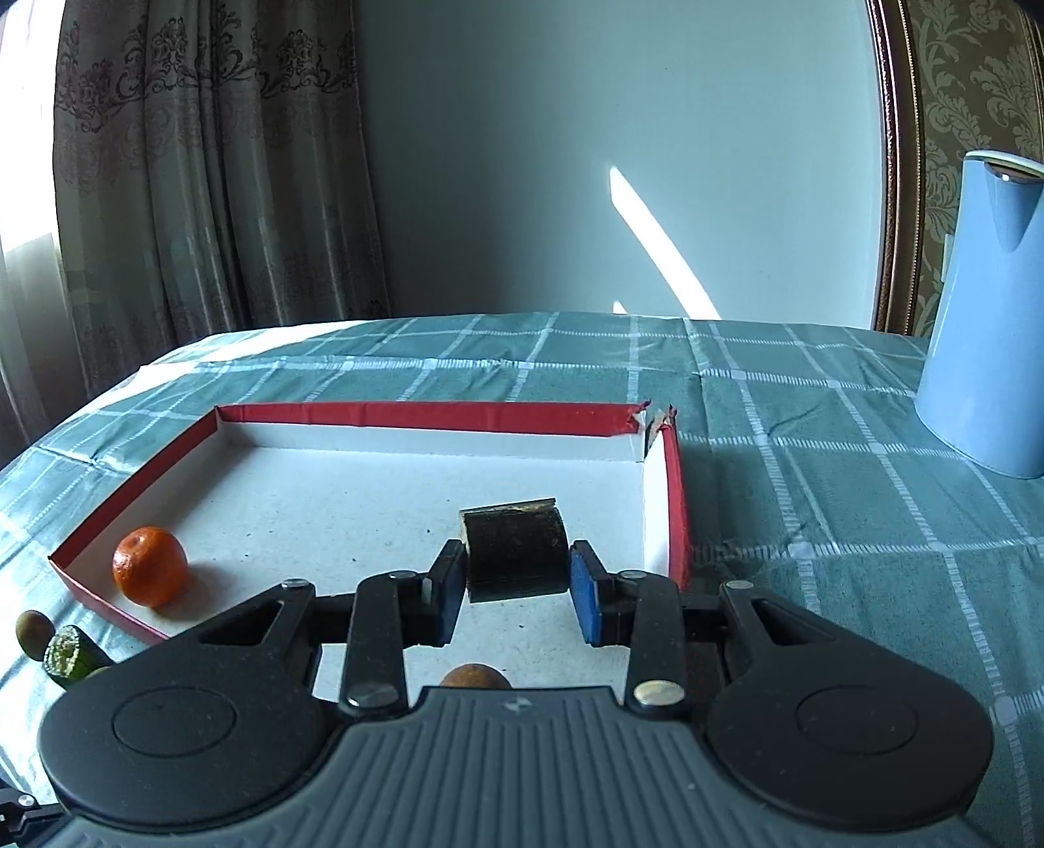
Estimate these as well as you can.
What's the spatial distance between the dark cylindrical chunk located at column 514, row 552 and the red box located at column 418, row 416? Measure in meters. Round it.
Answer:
about 0.18 meters
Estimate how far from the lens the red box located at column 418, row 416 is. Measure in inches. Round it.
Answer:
about 12 inches
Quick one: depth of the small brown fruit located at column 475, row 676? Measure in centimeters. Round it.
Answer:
about 14 centimeters
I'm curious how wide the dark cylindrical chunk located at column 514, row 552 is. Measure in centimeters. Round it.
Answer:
about 3 centimeters
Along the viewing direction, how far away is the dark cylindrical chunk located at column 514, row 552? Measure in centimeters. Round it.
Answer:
about 13 centimeters
